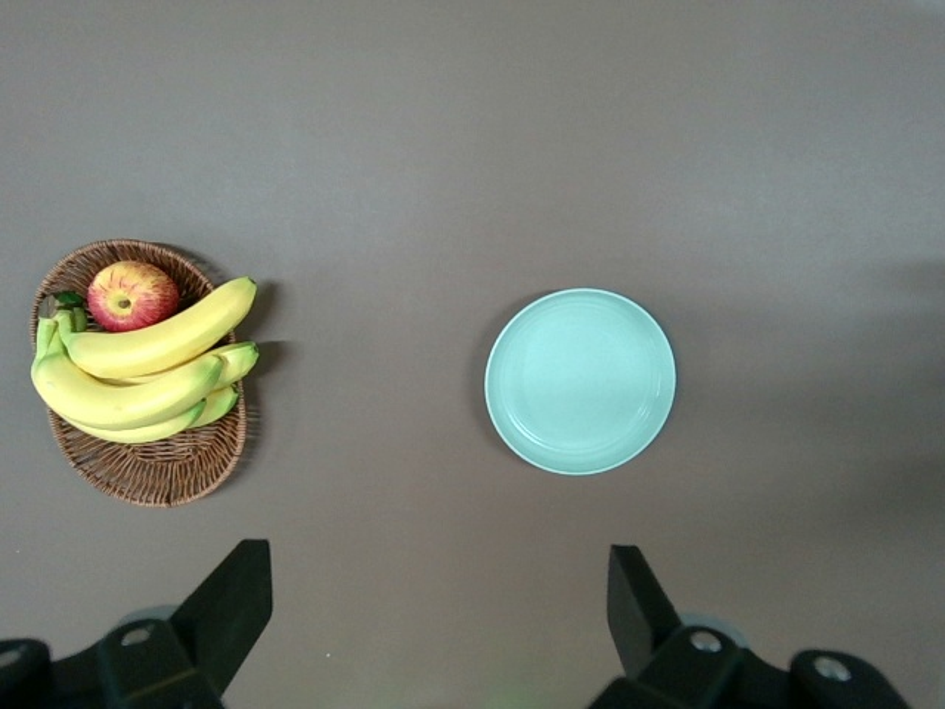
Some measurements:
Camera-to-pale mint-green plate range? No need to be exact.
~611 mm

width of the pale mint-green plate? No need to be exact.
~198 mm

